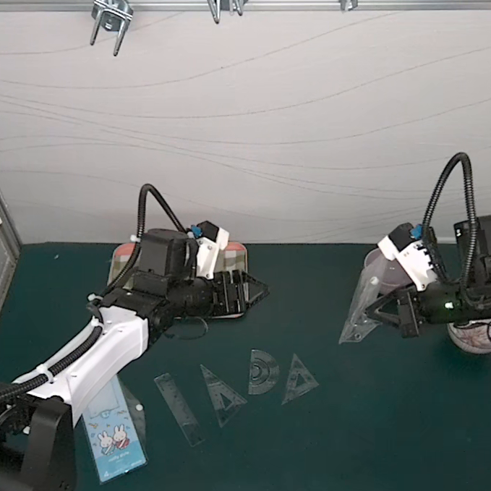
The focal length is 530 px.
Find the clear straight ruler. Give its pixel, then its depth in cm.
(167, 387), 100.8 cm
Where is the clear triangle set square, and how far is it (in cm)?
(299, 388), 100.7 cm
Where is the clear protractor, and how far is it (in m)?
(262, 371), 1.029 m
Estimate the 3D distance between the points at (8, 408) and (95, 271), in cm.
69.3
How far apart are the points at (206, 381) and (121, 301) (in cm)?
38.8
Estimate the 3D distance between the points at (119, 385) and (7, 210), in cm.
48.5
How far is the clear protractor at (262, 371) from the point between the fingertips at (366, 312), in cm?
30.5
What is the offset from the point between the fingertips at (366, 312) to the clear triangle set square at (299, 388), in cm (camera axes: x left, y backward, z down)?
8.2, -21.4, 15.2
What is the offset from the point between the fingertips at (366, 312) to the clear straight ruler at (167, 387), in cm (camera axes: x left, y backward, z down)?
33.3, -21.5, 14.9
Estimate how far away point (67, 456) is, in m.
0.49
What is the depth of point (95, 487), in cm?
89.4
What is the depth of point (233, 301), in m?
0.79
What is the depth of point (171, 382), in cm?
101.1
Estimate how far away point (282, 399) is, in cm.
98.5
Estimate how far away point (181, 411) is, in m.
0.97
